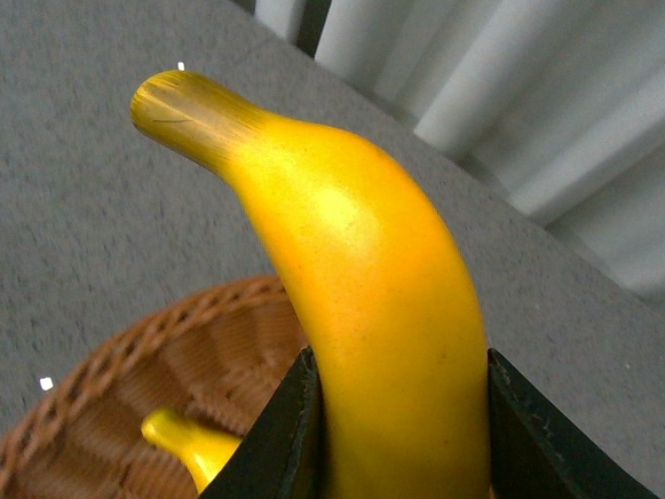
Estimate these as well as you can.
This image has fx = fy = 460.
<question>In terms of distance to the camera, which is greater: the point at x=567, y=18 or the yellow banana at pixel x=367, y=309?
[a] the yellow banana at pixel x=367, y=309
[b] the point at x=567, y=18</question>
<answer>b</answer>
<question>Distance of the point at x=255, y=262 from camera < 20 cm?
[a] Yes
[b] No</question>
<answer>b</answer>
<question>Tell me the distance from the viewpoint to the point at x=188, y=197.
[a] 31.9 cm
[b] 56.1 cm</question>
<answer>a</answer>
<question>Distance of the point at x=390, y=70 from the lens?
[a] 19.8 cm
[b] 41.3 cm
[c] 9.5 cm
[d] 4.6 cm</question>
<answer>b</answer>
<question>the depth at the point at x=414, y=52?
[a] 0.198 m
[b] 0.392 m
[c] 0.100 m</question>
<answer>b</answer>
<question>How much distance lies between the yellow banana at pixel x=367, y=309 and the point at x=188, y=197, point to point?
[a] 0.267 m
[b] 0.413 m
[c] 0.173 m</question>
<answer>a</answer>
